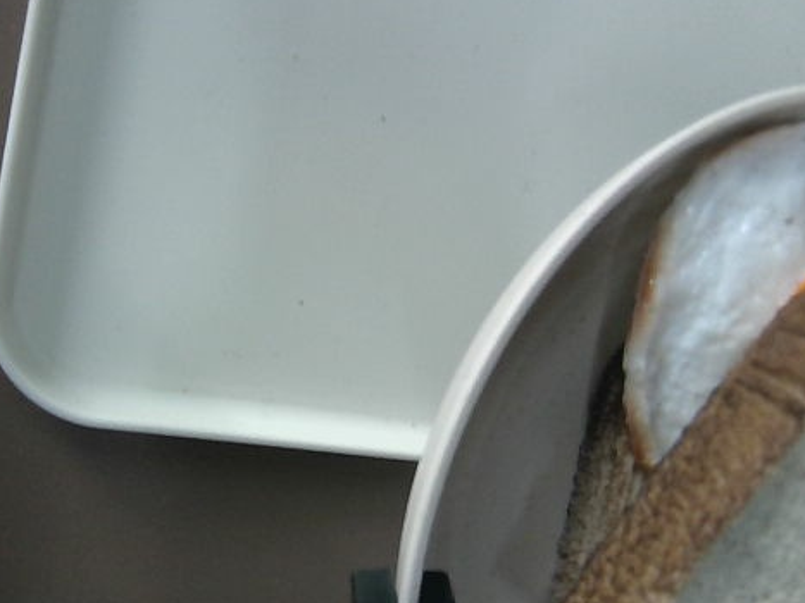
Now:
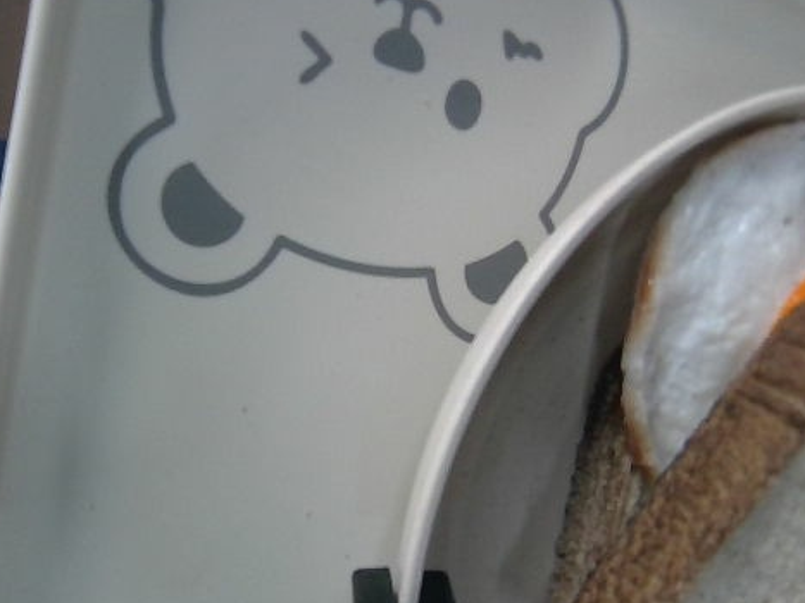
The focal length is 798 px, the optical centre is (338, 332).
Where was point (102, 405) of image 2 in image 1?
[124, 20]
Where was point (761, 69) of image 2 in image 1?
out of view
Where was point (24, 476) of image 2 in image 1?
[70, 64]
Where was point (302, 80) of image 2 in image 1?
out of view
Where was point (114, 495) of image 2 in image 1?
[133, 90]
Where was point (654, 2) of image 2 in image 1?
out of view
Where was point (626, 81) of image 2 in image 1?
out of view
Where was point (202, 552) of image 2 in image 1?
[197, 147]
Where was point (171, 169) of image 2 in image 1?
out of view
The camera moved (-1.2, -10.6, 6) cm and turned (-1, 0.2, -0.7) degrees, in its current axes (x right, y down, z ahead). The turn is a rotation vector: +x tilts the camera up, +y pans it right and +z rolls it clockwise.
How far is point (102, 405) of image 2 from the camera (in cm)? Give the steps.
Match in image 1: (124, 20)
Lens distortion: small
Without the rotation = (124, 20) rotated by (1, -0.2, 0.7) degrees = (123, 1)
Parallax in y = 1 − 405 = -404 px
Pixels from centre = 1 − 332 = -331 px
Depth = (focal length × move down − pixels from centre × move ahead) ÷ parallax = (798 × (-10.6) − (-331) × 6) ÷ (-404) = (-8458.8 − (-1986)) ÷ (-404) = -6472.8 ÷ (-404) = 16.0 cm
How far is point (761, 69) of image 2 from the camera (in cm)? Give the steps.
Match in image 1: out of view, so can't triangulate
Depth by eye ≈ 20.4 cm
